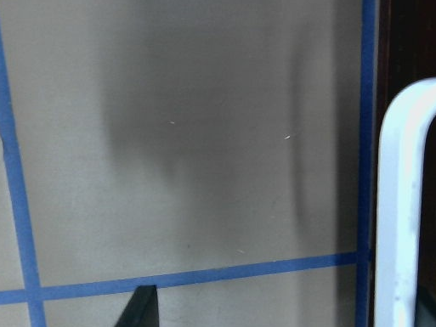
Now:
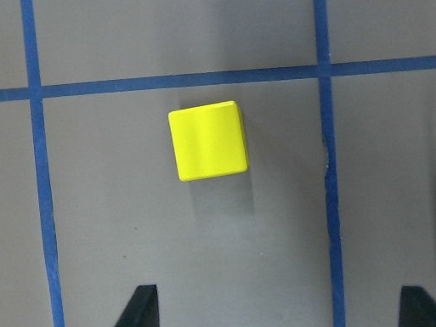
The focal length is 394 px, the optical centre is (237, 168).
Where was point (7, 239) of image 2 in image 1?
out of view
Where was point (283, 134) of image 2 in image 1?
out of view
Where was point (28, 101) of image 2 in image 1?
out of view
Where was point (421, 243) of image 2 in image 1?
[123, 147]
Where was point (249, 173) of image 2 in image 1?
out of view
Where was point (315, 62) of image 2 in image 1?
out of view
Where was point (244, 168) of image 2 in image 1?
out of view
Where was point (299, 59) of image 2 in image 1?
out of view
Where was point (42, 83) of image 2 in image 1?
out of view
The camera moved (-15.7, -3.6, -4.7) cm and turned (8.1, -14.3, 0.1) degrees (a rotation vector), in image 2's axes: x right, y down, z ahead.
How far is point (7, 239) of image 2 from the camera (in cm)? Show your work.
In image 1: out of view, so can't triangulate
Depth by eye: about 34.0 cm
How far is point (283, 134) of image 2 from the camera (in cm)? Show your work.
In image 1: out of view, so can't triangulate
Depth by eye: about 31.9 cm
